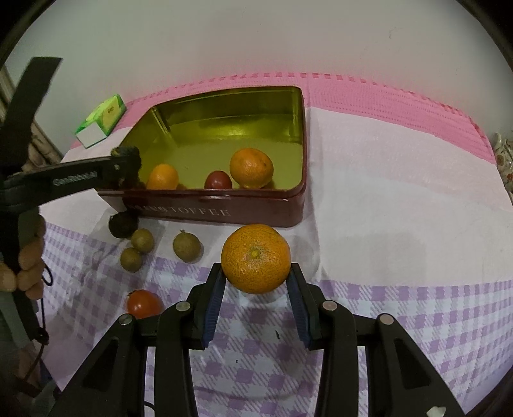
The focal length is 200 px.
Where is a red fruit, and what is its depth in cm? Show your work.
Pixel: (218, 180)
Opposite edges: (206, 179), (231, 179)
Size in the image = 231 - 206 = 25 px
Real size ≈ 2.3 cm
Distance from the camera = focal length * real size / size in the image = 200 * 2.3 / 25 = 18.4 cm
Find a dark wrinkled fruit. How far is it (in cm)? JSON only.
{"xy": [123, 223], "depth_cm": 17.9}
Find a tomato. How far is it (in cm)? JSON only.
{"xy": [143, 304], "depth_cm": 13.1}
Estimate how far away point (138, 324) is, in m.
0.07
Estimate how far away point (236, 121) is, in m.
0.26
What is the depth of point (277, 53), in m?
0.30
